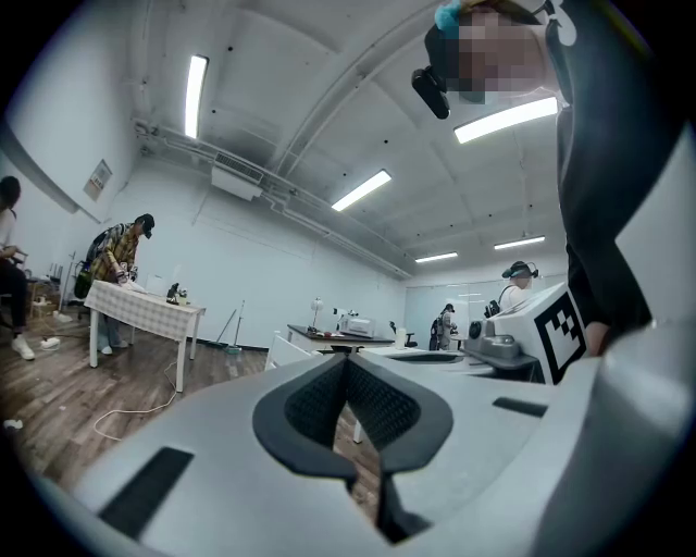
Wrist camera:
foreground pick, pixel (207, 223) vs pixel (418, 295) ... pixel (207, 223)
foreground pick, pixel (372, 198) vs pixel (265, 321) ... pixel (265, 321)
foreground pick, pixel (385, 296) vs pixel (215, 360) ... pixel (215, 360)
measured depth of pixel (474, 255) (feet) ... 14.9
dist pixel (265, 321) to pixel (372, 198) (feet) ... 12.0
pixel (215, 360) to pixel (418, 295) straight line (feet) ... 19.3
